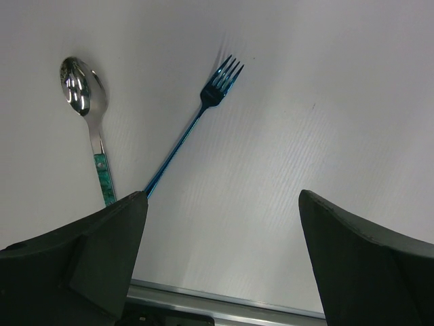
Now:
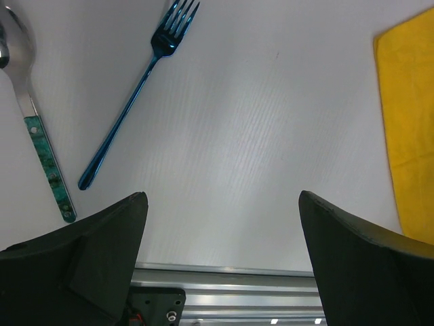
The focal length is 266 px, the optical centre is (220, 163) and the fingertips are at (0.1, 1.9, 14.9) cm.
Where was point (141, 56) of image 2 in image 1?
[192, 106]
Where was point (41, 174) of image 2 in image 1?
[101, 202]
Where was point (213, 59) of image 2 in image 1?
[254, 109]
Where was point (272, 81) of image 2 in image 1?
[310, 125]
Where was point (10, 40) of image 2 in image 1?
[92, 96]
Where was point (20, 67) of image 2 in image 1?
[95, 115]
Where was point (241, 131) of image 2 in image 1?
[276, 173]
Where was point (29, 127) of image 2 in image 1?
[96, 162]
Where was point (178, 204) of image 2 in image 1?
[214, 235]
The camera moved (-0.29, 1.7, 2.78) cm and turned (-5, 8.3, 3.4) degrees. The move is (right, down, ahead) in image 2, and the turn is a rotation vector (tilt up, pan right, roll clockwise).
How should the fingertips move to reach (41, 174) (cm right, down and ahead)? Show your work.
Same point in image 1: (101, 202)
Lens distortion: small
Corrected for the turn = (101, 202) rotated by (5, -8.3, -3.4) degrees = (55, 189)
Disparity in y = 189 − 174 = 15 px
Pixels from centre = 189 − 163 = 26 px
Depth = (focal length × move down − pixels from centre × move ahead) ÷ disparity = (266 × 1.7 − 26 × 2.78) ÷ 15 = (452.2 − 72.28) ÷ 15 = 379.92 ÷ 15 = 25.3 cm
Right of the camera ≈ -17.3 cm
Down from the camera ≈ 1.1 cm
From the fingertips = (right, down, depth) − fingertips = (-17.3, 1.1, 25.3) − (0.1, 1.9, 14.9) = (-17.4, -0.8, 10.4) cm
Between the fingers? no
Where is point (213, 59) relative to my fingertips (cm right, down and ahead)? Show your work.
Same point in image 1: (254, 109)
Lens distortion: small
Corrected for the turn = (254, 109) rotated by (5, -8.3, -3.4) degrees = (212, 84)
Disparity in y = 84 − 59 = 25 px
Pixels from centre = 84 − 163 = -79 px
Depth = (focal length × move down − pixels from centre × move ahead) ÷ disparity = (266 × 1.7 − (-79) × 2.78) ÷ 25 = (452.2 − (-219.62)) ÷ 25 = 671.82 ÷ 25 = 26.9 cm
Right of the camera = (x − centre x) × depth ÷ focal length = (213 − 220) × 26.9 ÷ 266 = -0.7 cm
Down from the camera = (y − centre y) × depth ÷ focal length = (59 − 163) × 26.9 ÷ 266 = -10.5 cm
From the fingertips = (right, down, depth) − fingertips = (-0.7, -10.5, 26.9) − (0.1, 1.9, 14.9) = (-0.8, -12.4, 12.0) cm
Between the fingers? no
